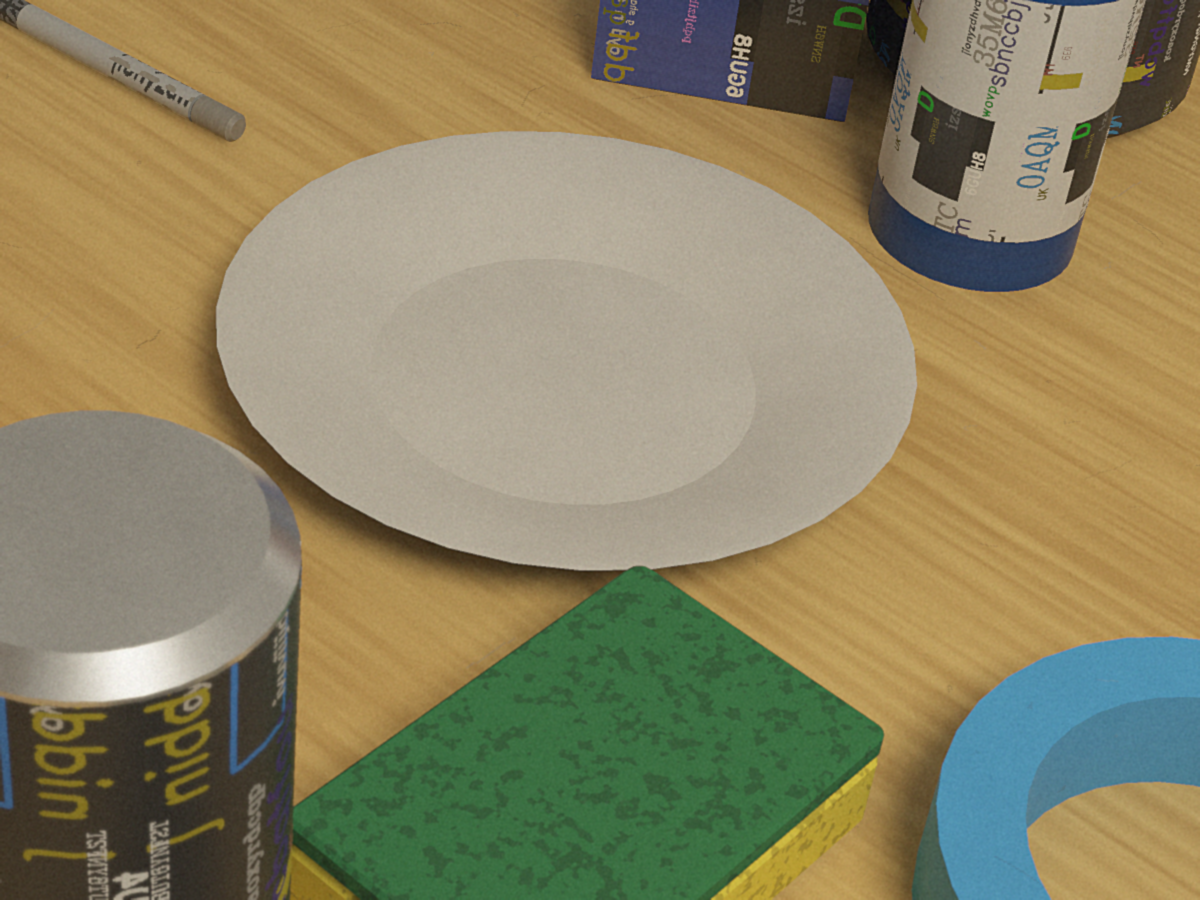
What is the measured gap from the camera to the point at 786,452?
0.530 metres

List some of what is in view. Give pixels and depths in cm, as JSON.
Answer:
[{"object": "plate", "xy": [566, 350], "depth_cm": 55.9}]

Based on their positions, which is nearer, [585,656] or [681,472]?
[585,656]

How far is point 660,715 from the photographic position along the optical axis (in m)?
0.448

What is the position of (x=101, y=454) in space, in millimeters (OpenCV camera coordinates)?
(-65, 1, 323)

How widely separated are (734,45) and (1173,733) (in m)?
0.241

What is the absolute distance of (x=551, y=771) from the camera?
435 mm

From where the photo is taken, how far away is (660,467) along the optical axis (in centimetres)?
53.2

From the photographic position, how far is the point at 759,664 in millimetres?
460

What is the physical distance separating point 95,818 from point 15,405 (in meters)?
0.237

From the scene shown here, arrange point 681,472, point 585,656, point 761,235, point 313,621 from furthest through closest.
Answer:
point 761,235, point 681,472, point 313,621, point 585,656

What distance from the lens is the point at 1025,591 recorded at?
0.520 m

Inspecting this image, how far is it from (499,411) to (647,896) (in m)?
0.152

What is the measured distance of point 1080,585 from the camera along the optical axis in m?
0.523

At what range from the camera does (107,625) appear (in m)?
0.300

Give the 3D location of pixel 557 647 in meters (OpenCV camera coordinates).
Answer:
(-0.008, 0.036, 0.458)

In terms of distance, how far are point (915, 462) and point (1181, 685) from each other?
98 millimetres

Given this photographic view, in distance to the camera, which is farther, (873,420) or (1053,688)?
(873,420)
